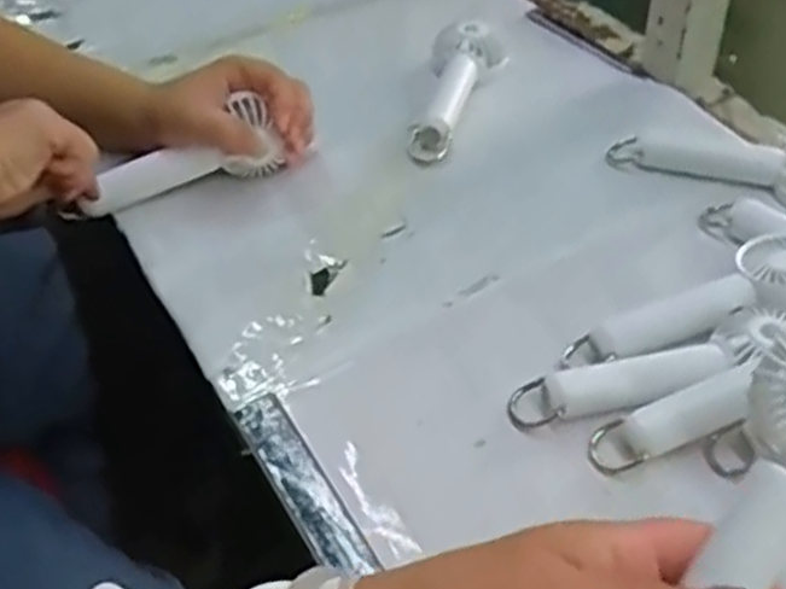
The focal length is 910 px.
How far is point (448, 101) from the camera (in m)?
0.664
